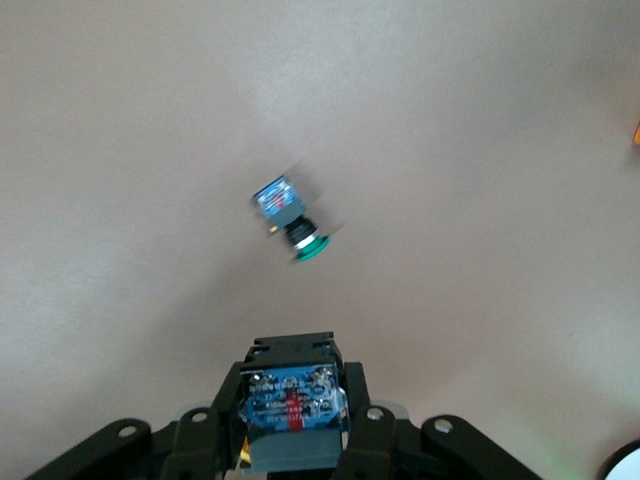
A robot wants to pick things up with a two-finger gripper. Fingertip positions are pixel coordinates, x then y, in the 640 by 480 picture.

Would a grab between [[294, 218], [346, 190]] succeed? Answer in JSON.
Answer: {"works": false, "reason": "finger_hits_object"}

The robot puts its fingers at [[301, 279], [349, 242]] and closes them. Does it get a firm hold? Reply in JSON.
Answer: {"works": false, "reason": "misses"}

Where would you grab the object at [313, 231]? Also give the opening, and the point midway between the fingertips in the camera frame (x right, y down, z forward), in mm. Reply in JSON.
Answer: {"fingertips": [[268, 232], [315, 200]], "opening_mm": 54, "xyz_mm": [-30, -24, 376]}

